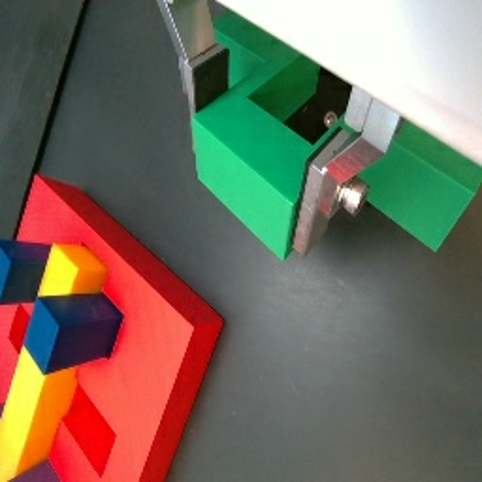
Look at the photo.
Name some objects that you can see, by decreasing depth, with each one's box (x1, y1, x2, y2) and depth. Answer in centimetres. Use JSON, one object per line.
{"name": "yellow block", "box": [0, 348, 77, 482], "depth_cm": 24.7}
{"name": "yellow block", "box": [40, 245, 107, 296], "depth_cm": 24.0}
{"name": "blue block", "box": [0, 241, 51, 303], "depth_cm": 23.6}
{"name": "red board", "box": [17, 177, 222, 482], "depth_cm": 23.4}
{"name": "blue block", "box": [24, 294, 122, 375], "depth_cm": 20.3}

